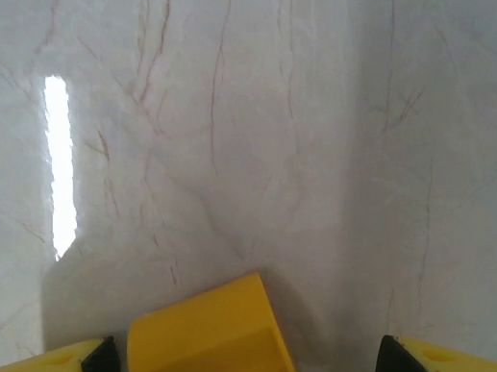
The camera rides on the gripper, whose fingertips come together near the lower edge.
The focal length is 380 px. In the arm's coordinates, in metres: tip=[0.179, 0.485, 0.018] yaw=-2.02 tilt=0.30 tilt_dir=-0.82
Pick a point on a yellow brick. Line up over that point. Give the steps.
Yellow brick: at (203, 350)
Going straight down, the gripper lands at: (247, 359)
Gap right in the picture ≈ -0.011 m
Gap up in the picture ≈ 0.011 m
Picture right, in the arm's axes = (cos(yaw), sin(yaw)) = (cos(-2.02), sin(-2.02)) = (-0.434, -0.901)
Picture up, in the arm's axes = (-sin(yaw), cos(yaw)) = (0.901, -0.434)
Move = gap right * picture right + gap up * picture up = -0.011 * (-0.434, -0.901) + 0.011 * (0.901, -0.434) = (0.015, 0.005) m
Target = tip + move = (0.179, 0.485) + (0.015, 0.005) = (0.194, 0.490) m
Distance to move = sqrt(0.015^2 + 0.005^2) = 0.016 m
Lined up to begin with (within 0.02 m)? 0.016 < 0.02, so yes
